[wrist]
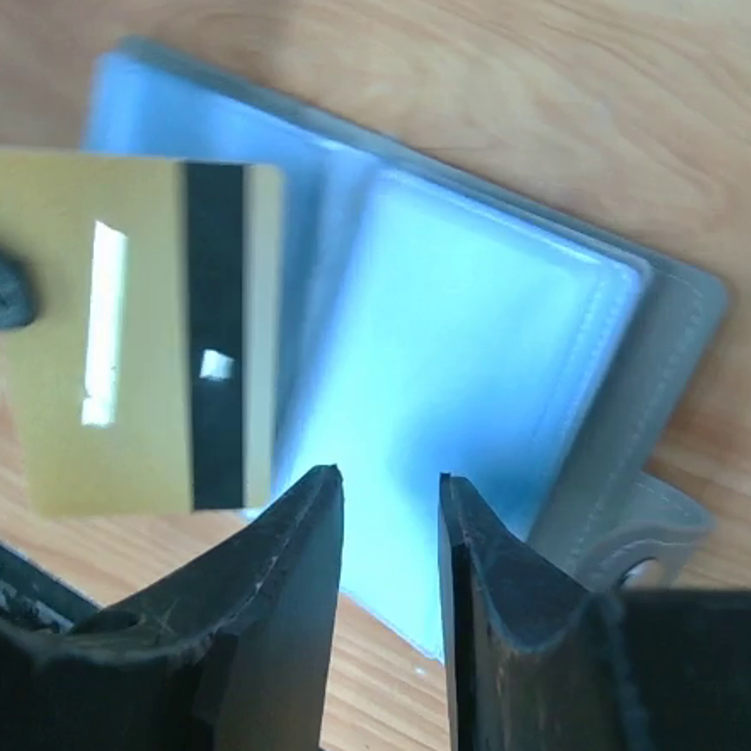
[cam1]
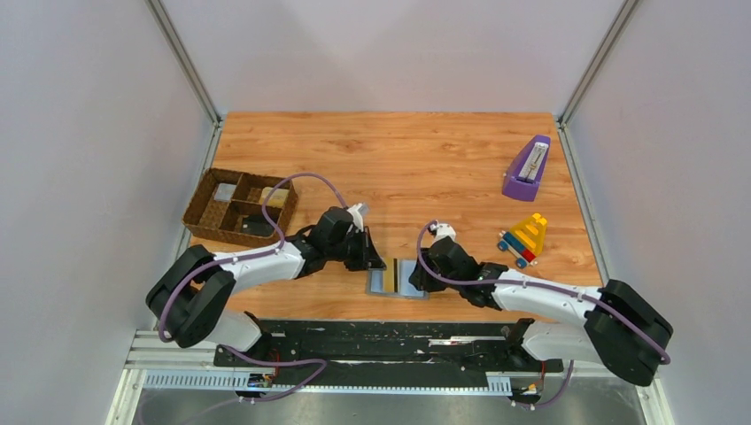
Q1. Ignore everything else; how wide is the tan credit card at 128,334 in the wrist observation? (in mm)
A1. 51

